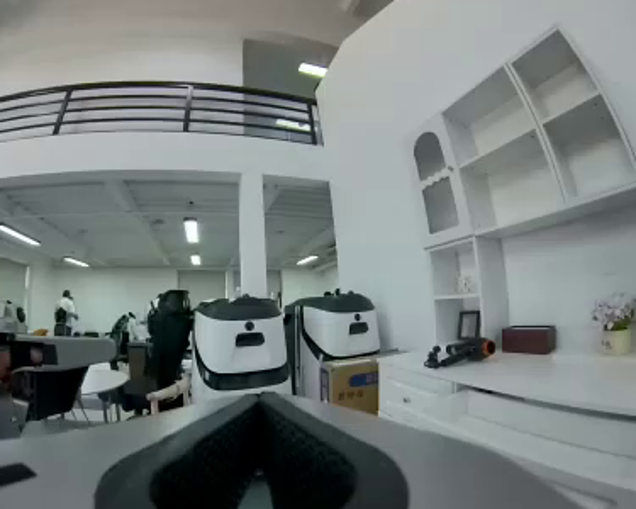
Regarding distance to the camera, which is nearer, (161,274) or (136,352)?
(136,352)

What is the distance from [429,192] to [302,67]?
3619 mm

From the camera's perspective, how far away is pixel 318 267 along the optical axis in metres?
5.911

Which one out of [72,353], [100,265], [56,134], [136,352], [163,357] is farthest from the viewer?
[100,265]

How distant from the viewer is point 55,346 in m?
0.145

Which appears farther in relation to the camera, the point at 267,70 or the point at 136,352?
the point at 267,70

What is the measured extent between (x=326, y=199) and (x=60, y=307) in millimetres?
6007

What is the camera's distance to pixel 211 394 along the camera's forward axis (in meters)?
1.142

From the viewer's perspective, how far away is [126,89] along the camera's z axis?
7.216ft

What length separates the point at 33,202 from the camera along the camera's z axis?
7.187 ft

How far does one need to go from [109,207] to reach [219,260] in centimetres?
250.5

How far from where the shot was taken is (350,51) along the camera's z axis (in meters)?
2.303

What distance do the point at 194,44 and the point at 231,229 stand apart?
9.841ft

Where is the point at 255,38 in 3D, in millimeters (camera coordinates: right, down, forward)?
(-784, -3300, 3163)

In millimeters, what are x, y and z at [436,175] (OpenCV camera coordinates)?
(603, -393, 1254)

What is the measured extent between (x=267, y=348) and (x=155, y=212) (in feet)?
10.114

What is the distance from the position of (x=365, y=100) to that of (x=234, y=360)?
2.308m

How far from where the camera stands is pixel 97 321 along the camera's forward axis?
4.176 m

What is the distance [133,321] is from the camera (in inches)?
169.85

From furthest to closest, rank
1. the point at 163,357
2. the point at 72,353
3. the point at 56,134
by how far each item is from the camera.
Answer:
1. the point at 56,134
2. the point at 163,357
3. the point at 72,353

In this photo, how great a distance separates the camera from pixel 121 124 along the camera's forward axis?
2141 mm

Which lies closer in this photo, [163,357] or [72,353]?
[72,353]

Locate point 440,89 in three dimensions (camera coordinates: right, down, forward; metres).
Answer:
(0.787, -1.009, 1.421)
